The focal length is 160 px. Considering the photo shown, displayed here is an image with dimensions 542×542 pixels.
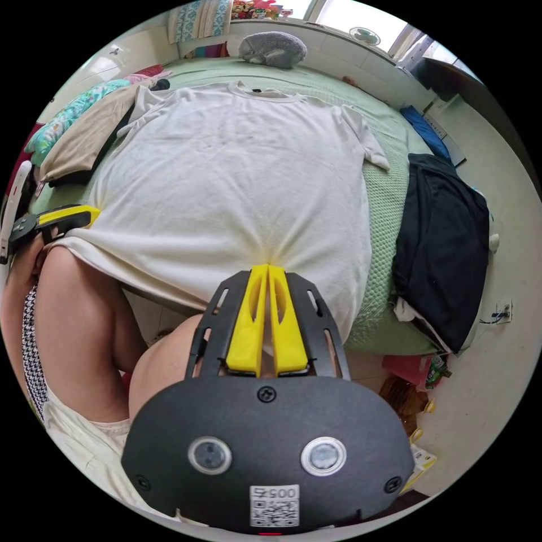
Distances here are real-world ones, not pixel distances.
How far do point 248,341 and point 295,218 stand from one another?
139 millimetres

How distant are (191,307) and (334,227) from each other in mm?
183

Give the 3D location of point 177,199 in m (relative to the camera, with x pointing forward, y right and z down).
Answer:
(0.152, -0.111, -0.089)

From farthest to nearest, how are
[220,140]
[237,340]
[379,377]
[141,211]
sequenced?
[379,377], [220,140], [141,211], [237,340]

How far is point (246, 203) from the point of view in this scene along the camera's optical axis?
6.32 inches

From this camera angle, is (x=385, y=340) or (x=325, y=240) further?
(x=385, y=340)

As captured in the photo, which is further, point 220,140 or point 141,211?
point 220,140

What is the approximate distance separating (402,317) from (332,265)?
126 millimetres

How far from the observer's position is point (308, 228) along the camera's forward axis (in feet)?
0.543

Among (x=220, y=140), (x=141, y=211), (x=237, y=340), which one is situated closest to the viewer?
(x=237, y=340)

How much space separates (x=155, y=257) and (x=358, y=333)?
267mm

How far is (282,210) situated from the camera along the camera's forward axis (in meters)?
0.164

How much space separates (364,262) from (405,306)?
8.4 cm

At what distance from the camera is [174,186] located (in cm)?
15.4

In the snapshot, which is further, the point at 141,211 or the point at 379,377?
the point at 379,377

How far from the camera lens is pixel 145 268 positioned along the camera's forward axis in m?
0.142

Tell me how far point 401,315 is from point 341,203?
0.545ft

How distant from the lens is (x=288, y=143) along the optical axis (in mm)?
186

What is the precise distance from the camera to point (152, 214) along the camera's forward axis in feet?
0.486

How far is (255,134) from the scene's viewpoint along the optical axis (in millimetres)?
183

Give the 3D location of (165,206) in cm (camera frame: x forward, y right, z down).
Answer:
(15.0, -12.5, -8.1)

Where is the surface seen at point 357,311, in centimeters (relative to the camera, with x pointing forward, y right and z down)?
(16.6, 10.0, 4.1)

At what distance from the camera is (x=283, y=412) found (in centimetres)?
3.9
